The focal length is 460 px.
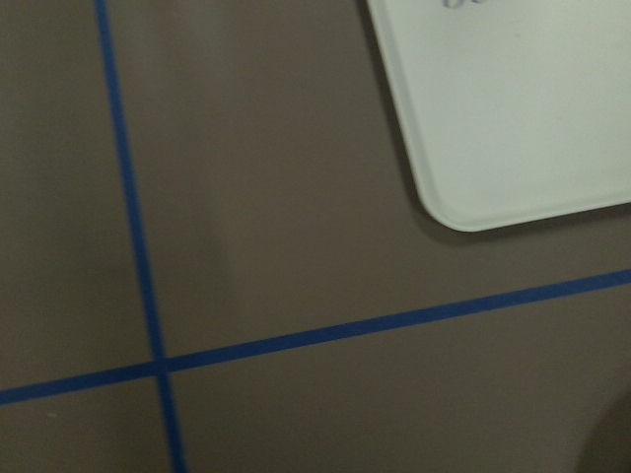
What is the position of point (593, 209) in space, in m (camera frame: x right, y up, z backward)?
(0.207, 0.022, -0.341)

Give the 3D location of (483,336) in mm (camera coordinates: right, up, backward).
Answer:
(119, -69, -325)

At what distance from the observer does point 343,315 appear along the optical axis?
0.329 meters

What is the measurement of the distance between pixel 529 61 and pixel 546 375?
242 millimetres

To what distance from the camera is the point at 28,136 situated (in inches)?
14.07

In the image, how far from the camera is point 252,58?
1.209 feet

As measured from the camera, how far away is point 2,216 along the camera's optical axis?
0.345 meters

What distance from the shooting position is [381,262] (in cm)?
33.6

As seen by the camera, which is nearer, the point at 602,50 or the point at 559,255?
the point at 559,255

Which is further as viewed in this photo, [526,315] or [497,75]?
[497,75]

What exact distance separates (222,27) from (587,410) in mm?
397

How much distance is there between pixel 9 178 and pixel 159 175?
11.6cm

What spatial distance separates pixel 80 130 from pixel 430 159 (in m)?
0.272

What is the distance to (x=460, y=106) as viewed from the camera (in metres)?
0.358

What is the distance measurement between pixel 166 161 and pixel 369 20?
19.9 centimetres

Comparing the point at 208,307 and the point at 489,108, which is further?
the point at 489,108

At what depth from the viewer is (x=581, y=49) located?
36.8 cm

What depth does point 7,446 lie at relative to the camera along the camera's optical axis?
1.032 feet

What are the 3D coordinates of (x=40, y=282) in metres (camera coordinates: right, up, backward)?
(-0.202, -0.032, -0.336)

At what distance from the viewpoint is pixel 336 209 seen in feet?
1.126

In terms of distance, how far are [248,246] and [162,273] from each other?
6.6 centimetres
